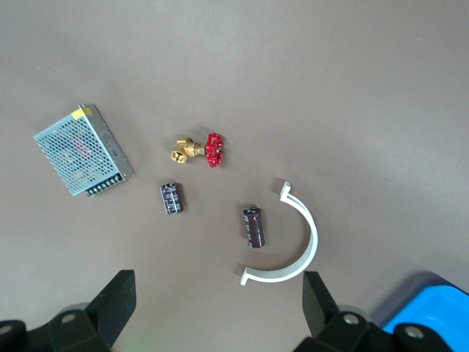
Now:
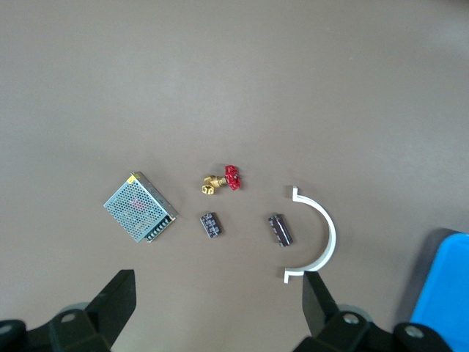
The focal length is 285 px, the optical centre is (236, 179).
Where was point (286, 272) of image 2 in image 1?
[246, 274]
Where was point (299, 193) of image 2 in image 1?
[290, 193]
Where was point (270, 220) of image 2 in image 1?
[246, 214]
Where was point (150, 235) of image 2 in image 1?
[92, 189]
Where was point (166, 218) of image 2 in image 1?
[117, 175]
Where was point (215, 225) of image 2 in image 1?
[177, 201]
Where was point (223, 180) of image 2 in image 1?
[202, 150]
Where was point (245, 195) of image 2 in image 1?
[223, 174]
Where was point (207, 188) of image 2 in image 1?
[178, 155]
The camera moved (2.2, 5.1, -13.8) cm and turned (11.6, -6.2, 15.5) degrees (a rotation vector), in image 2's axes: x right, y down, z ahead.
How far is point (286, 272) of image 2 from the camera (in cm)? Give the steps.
In image 1: (246, 274)
Lens distortion: small
Without the rotation = (246, 274) rotated by (-11.6, 6.2, -15.5) degrees = (316, 334)
Shift in y = 334 - 272 = 62 px
Pixels from centre = 334 - 179 = 155 px
Depth = (focal length * move down - pixels from centre * move ahead) / shift = (285 * 5.1 - 155 * (-13.8)) / 62 = (1453.5 - (-2139)) / 62 = 3592.5 / 62 = 57.9 cm
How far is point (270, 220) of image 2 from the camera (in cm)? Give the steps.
In image 1: (246, 214)
Lens distortion: small
Without the rotation = (246, 214) rotated by (-11.6, 6.2, -15.5) degrees = (296, 266)
Shift in y = 266 - 220 = 46 px
Pixels from centre = 266 - 179 = 87 px
Depth = (focal length * move down - pixels from centre * move ahead) / shift = (285 * 5.1 - 87 * (-13.8)) / 46 = (1453.5 - (-1200.6)) / 46 = 2654.1 / 46 = 57.7 cm
